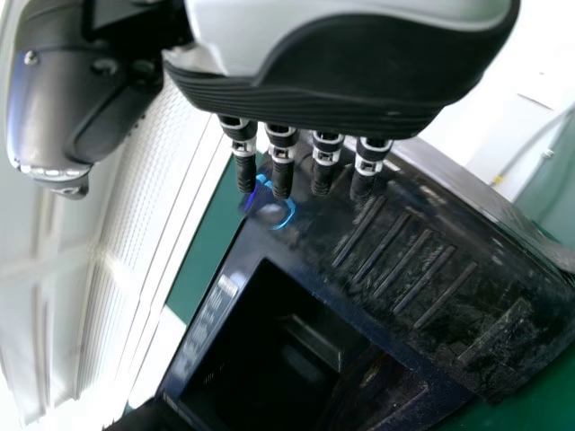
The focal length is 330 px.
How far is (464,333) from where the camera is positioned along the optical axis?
0.607 feet

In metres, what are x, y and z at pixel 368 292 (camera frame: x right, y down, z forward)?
(0.036, 0.052, 0.210)

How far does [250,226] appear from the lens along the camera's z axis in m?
0.264

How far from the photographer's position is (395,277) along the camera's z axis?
200mm

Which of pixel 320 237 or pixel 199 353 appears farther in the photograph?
pixel 199 353

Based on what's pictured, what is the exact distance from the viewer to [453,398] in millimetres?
221

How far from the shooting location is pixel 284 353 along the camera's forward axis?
21.24 inches

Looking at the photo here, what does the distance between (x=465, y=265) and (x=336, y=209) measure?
8.6 centimetres

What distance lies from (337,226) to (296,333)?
0.410m

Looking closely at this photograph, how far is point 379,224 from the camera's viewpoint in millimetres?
201

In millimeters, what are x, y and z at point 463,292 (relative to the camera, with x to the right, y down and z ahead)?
(89, 48, 183)

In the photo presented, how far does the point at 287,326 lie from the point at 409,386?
334 millimetres

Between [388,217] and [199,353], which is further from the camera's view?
[199,353]

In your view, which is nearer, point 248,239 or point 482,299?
point 482,299

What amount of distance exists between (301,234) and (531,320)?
15.5 cm

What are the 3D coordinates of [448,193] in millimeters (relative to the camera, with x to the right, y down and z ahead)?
(79, -10, 184)

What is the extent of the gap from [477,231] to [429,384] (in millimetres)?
133

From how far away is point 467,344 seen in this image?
7.28 inches

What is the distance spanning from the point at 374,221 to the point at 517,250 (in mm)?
87

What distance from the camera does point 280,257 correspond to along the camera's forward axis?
257mm

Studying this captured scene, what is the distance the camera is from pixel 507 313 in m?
0.173
